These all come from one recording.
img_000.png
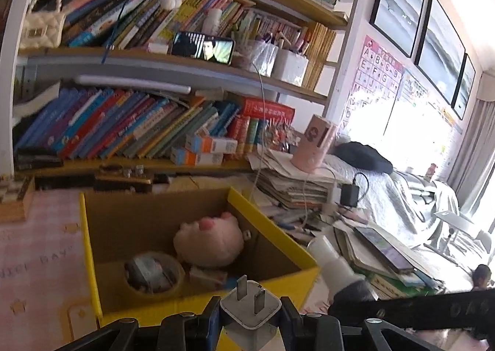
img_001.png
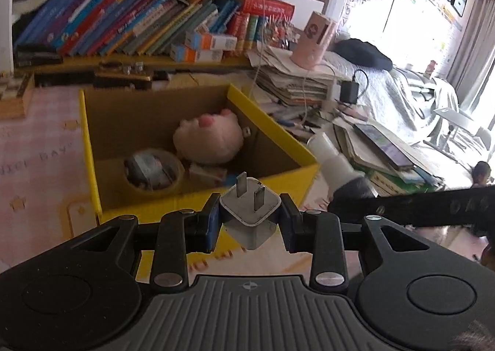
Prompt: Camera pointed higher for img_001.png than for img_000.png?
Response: no

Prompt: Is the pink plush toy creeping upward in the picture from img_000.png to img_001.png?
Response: yes

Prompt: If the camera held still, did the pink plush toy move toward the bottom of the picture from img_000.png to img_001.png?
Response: no

